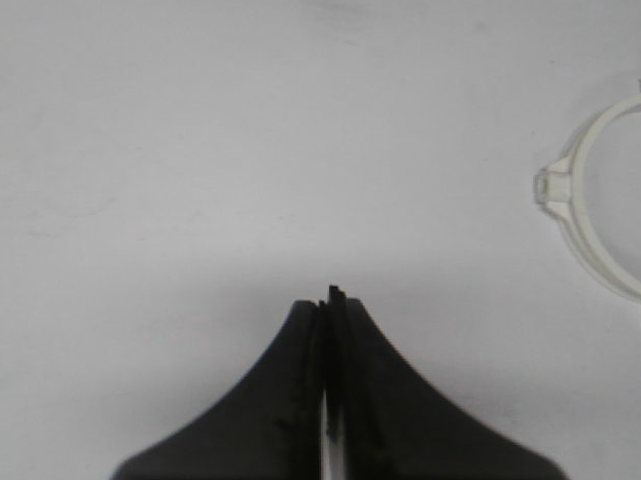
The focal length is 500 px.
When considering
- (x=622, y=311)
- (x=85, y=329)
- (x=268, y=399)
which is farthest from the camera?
(x=622, y=311)

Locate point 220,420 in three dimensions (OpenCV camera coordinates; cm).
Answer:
(-1.4, 2.5, 7.2)

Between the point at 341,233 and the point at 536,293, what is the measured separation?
0.378 feet

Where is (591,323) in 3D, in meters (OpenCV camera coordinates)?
(0.152, 0.047, 0.286)

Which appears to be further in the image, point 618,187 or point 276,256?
point 618,187

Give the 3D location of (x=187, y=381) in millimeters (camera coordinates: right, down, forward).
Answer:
(-68, 72, 264)

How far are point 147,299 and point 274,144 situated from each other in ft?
0.353

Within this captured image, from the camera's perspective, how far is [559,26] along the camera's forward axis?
0.307 m

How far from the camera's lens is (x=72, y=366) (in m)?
0.260

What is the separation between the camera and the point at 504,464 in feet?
0.203

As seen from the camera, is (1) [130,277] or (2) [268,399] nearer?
(2) [268,399]

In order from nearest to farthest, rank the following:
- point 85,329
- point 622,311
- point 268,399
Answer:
point 268,399
point 85,329
point 622,311

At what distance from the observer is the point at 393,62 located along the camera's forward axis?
0.295m

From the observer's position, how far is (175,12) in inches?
11.29

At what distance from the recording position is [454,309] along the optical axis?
0.281m

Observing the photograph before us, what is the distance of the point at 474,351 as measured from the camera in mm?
279

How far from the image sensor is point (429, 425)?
0.233ft

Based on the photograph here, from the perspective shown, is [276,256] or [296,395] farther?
[276,256]

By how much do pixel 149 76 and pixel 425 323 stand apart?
0.205 metres

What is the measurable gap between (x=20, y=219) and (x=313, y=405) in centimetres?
24.5

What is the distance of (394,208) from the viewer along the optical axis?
285mm

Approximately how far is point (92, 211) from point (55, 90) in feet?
0.231

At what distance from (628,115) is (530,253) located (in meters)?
0.109
